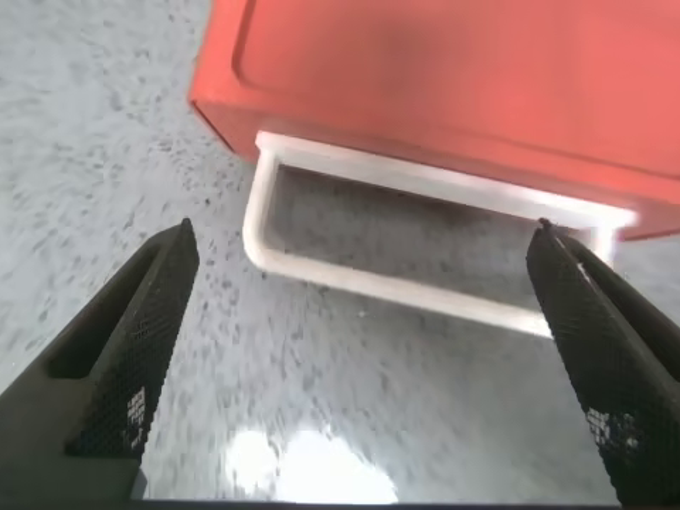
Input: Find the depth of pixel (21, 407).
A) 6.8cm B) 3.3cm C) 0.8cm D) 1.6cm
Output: A)
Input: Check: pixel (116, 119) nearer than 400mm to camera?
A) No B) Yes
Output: B)
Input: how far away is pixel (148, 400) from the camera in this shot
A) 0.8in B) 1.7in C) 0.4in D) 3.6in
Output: D)
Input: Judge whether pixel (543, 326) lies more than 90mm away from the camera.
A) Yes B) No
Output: A)
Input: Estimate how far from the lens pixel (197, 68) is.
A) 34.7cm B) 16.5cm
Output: B)
